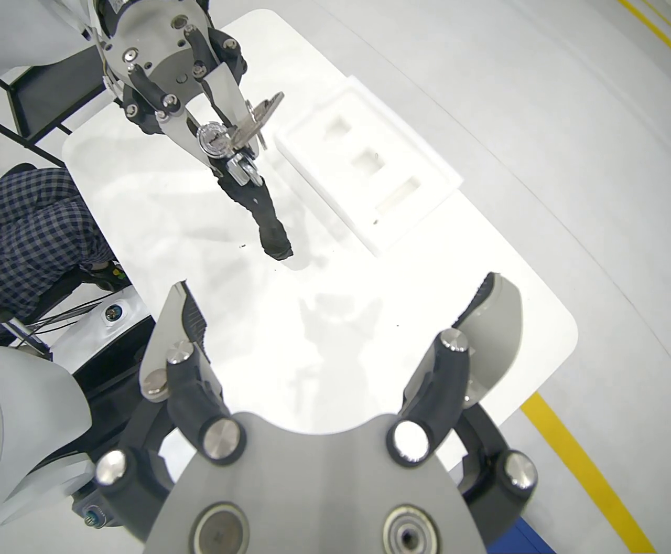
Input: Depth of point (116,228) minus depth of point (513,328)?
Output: About 40.4 cm further away.
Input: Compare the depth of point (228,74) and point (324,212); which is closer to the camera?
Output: Pretty sure it's point (228,74).
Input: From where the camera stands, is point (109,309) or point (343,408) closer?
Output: It's point (343,408).
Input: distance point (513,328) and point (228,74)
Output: About 20.1 cm apart.
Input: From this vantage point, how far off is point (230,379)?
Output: That's 43.0 cm.
